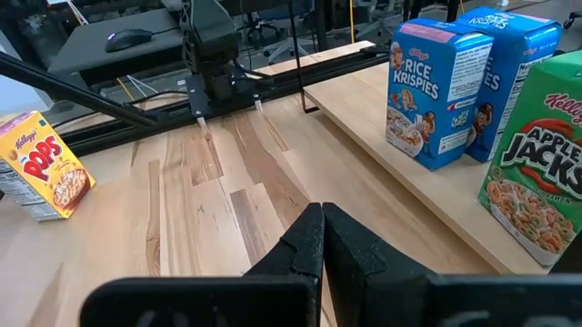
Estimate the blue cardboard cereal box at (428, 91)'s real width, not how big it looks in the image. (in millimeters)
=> 79 millimetres.
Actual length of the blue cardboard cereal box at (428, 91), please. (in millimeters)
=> 129 millimetres.
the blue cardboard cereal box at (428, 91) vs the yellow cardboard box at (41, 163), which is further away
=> The yellow cardboard box.
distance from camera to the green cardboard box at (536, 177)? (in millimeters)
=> 189 millimetres.
